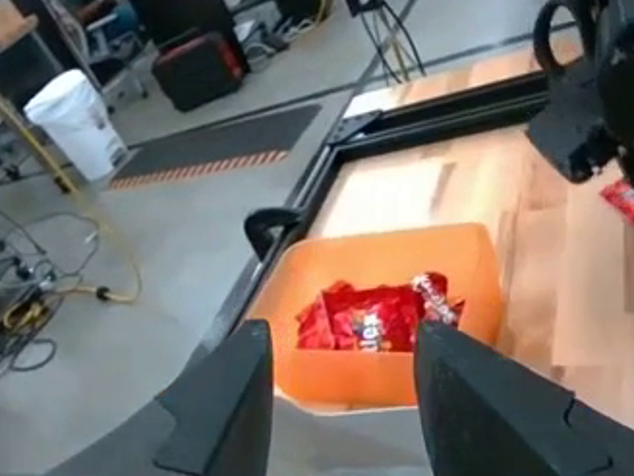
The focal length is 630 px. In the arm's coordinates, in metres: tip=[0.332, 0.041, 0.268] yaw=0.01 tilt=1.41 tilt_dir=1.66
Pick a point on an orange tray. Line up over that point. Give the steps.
Orange tray: pixel (383, 374)
Spot straight below the gripper: below the picture
Gap right in the picture ≈ -0.044 m
Gap up in the picture ≈ 0.228 m
Picture right, in the arm's axes = (cos(yaw), sin(yaw)) = (cos(0.01), sin(0.01)) = (1.000, 0.010)
Picture up, in the arm's axes = (-sin(yaw), cos(yaw)) = (-0.010, 1.000)
Move = gap right · picture right + gap up · picture up = -0.044 · (1.000, 0.010) + 0.228 · (-0.010, 1.000) = (-0.046, 0.228) m
Goal = tip + move = (0.332, 0.041) + (-0.046, 0.228) = (0.286, 0.269) m
Distance to move = √((-0.046)² + 0.228²) = 0.233 m
Lined up before moving (within 0.02 m)? 0.233 ≥ 0.02, so no
